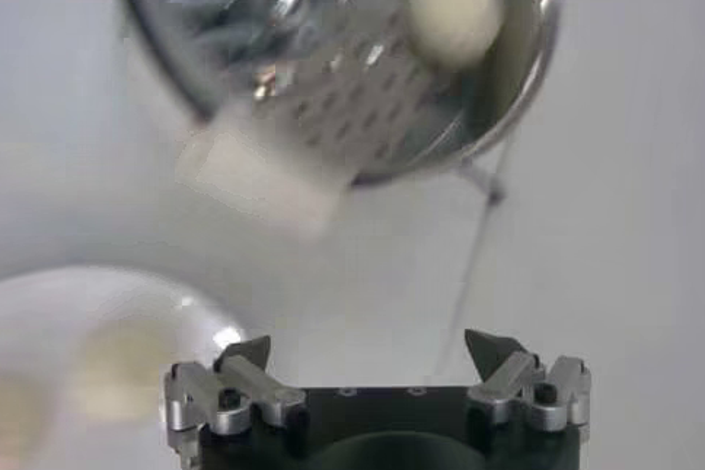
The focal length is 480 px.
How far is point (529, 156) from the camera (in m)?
0.603
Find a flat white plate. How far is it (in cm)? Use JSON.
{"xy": [41, 351], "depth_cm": 36.8}
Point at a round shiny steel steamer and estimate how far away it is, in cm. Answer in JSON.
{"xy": [345, 58], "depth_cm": 34.4}
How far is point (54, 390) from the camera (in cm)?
37.2
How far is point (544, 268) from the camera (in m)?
0.608
